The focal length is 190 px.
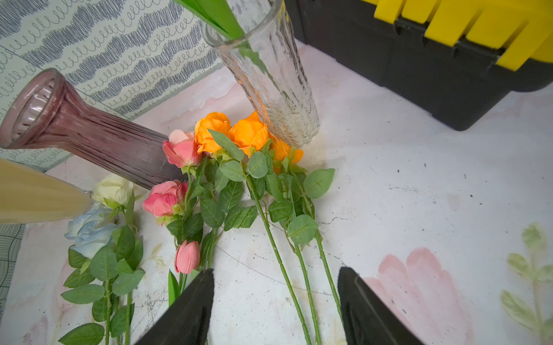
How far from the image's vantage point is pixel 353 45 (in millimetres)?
279

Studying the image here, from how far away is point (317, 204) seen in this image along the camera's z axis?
28.5 cm

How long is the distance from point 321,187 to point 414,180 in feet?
0.386

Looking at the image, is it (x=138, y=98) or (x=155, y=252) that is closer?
(x=155, y=252)

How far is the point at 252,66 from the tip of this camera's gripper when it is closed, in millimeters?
159

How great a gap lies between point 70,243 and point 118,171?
12.96 inches

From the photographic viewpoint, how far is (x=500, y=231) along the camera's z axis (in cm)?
20.8

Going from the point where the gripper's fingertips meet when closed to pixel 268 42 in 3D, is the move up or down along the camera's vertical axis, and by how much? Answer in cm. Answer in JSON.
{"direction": "up", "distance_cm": 14.8}

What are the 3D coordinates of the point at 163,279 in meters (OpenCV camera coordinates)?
(-0.194, 0.182, 0.340)

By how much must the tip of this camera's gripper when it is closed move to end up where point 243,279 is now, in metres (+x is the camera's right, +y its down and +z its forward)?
(-0.047, 0.104, 0.195)

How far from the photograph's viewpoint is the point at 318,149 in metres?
0.311

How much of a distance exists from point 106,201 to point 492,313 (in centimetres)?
55.5

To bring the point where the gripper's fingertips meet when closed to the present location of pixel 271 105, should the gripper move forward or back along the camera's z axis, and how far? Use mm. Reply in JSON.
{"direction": "forward", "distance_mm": 132}

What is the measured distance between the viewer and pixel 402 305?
0.217 m

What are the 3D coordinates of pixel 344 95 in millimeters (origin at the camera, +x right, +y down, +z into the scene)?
(118, -114, 324)

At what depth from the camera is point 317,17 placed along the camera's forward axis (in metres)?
0.294

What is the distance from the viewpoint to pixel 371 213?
257mm

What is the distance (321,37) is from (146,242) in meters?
0.478

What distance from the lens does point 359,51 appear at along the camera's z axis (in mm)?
277

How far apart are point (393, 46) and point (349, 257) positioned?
0.245 metres

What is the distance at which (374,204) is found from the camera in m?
0.258

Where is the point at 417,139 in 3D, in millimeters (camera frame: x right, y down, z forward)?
(196, -36, 264)

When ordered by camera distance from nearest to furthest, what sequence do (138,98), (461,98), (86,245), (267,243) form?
(461,98), (267,243), (86,245), (138,98)

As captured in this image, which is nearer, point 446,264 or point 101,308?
point 446,264

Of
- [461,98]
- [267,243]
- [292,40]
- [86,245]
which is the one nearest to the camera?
[292,40]

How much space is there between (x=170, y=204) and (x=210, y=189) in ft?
0.227
